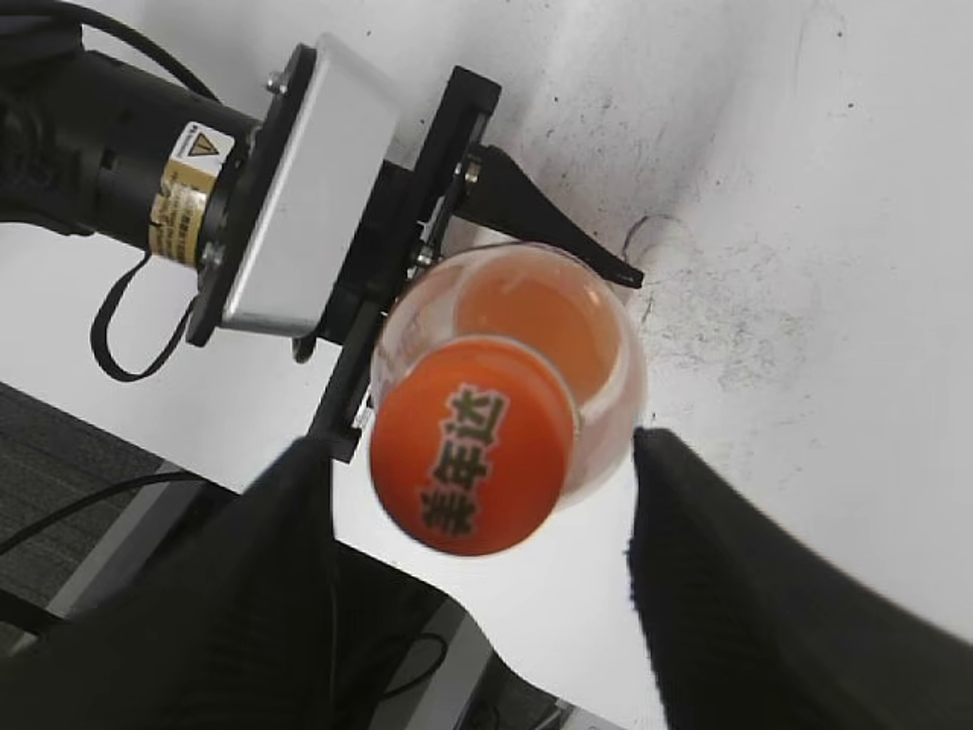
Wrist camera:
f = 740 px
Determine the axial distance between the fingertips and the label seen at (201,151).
5.2 in
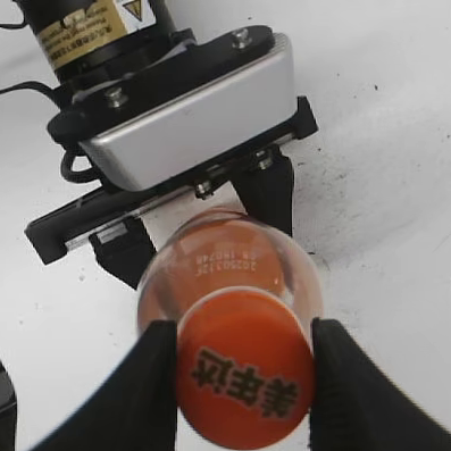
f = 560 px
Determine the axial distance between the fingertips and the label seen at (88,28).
5.1 in
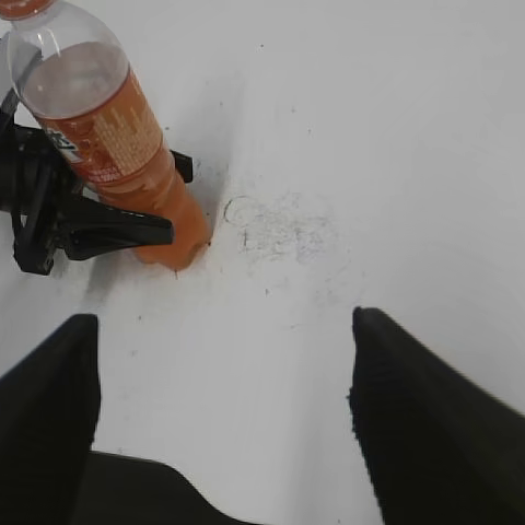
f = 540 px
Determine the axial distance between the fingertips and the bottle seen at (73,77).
6.5 in
